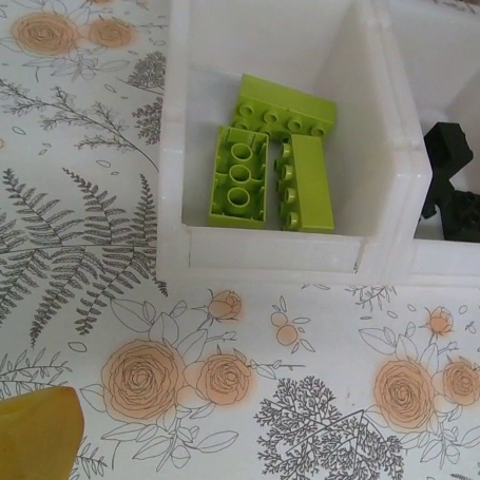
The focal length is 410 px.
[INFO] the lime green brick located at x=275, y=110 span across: 34 millimeters.
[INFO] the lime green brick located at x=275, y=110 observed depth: 260 millimeters.
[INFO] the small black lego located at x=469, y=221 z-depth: 276 millimeters.
